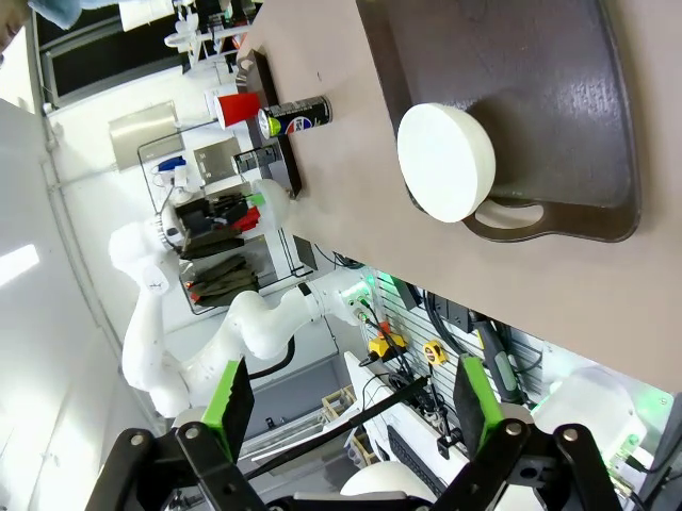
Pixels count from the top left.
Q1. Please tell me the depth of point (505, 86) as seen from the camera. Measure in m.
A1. about 0.288 m

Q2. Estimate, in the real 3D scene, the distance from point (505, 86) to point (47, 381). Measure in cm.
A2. about 295.4 cm

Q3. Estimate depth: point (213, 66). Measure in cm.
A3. about 332.0 cm

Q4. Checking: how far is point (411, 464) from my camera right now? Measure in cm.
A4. about 117.3 cm

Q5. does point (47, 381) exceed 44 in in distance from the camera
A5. yes

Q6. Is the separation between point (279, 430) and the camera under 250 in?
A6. yes

